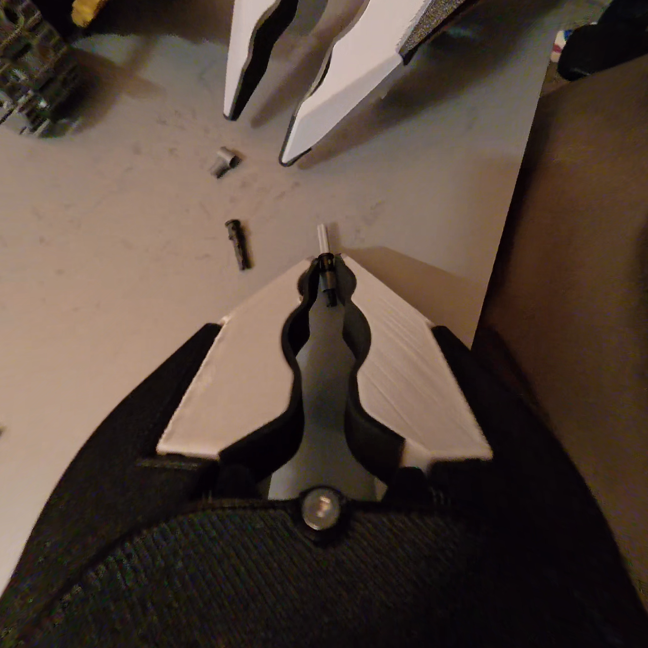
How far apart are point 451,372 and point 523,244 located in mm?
124

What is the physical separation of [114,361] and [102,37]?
0.178 meters

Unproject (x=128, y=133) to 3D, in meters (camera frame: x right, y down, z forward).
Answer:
(-0.099, -0.098, 0.164)

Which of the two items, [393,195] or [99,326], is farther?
[393,195]

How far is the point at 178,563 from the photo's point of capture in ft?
0.162

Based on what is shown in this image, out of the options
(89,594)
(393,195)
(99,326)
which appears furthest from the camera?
(393,195)

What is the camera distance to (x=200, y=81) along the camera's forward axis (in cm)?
17.3

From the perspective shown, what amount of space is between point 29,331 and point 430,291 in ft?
0.585

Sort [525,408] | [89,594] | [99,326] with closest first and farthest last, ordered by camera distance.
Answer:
1. [89,594]
2. [525,408]
3. [99,326]

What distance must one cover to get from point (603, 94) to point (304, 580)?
27.6 cm

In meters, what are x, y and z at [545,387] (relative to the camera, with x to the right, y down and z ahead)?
(0.096, 0.026, 0.147)

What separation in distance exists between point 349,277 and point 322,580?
9.2 cm

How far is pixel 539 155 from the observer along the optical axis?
18.4 cm

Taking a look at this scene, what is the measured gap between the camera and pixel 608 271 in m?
0.140

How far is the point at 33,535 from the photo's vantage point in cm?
6.4

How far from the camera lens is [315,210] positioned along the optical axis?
0.165 meters

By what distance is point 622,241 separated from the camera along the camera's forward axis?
0.139 metres

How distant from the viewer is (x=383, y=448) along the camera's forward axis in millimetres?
71

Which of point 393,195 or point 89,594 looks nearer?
point 89,594

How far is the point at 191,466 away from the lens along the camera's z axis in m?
0.064

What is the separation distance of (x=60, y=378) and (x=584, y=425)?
0.699 ft

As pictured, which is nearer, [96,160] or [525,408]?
[525,408]

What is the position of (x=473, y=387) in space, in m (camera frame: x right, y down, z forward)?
(0.035, 0.014, 0.079)
